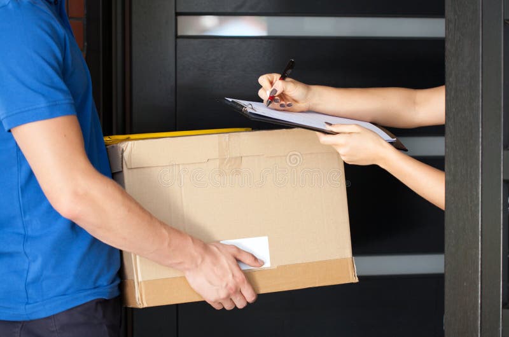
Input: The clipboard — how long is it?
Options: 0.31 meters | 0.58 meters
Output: 0.31 meters
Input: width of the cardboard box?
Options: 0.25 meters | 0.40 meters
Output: 0.40 meters
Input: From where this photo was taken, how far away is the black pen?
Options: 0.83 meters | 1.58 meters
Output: 1.58 meters
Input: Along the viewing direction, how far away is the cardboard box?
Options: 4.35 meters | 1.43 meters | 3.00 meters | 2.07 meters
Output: 1.43 meters
